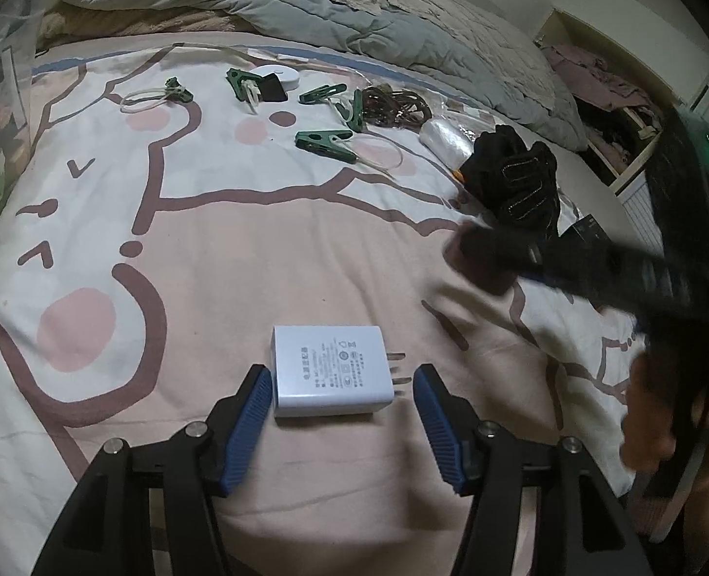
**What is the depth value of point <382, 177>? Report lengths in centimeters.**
23.6 centimeters

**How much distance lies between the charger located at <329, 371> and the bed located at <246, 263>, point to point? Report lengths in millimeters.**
74 millimeters

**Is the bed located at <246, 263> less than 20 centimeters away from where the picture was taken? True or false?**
true

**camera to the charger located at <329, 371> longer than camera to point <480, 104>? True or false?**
false

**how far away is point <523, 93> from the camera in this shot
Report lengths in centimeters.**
70.7 centimeters

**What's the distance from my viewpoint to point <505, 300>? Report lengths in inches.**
8.2 inches

